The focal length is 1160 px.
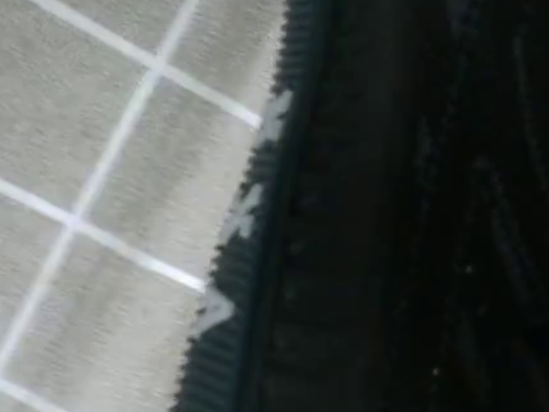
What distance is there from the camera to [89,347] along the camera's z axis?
0.870 feet

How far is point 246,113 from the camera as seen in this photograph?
269mm

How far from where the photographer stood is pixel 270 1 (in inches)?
10.44

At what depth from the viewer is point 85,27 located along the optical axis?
0.251 meters

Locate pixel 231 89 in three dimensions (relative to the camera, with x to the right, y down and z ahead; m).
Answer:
(-0.010, -0.027, 0.266)

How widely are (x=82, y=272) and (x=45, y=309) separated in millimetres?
12

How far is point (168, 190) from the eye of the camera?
0.871 ft

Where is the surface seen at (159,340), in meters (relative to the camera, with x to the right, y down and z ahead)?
(-0.027, 0.031, 0.272)

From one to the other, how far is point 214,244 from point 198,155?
22 mm

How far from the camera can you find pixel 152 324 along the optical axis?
270mm

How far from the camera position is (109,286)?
10.41 inches

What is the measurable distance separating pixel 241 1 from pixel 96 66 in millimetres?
36

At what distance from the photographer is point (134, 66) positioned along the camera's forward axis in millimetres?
257

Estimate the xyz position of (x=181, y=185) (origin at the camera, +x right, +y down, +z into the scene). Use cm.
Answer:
(-2.1, -0.5, 26.6)

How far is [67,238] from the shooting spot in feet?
0.849
